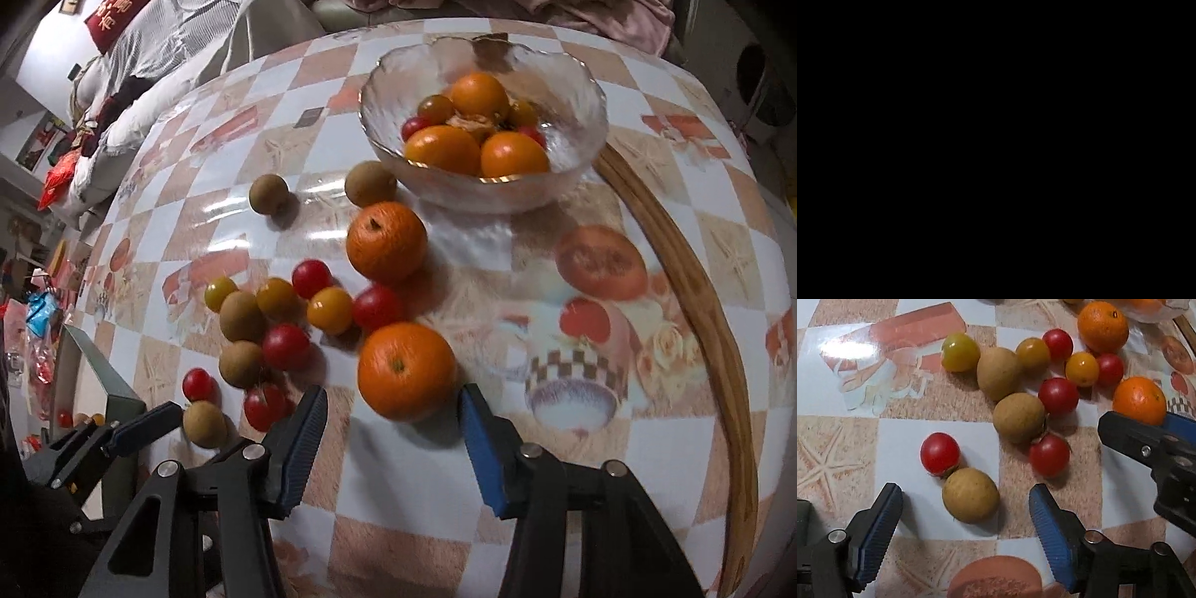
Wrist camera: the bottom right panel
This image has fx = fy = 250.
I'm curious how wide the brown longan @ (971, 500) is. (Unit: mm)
28 millimeters, roughly.
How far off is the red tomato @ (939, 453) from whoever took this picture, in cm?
Roughly 11.4 centimeters.
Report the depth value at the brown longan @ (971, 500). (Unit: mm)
106 millimeters from the camera.
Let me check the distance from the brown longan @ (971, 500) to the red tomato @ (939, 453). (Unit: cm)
Best guess: 2.6 centimeters.
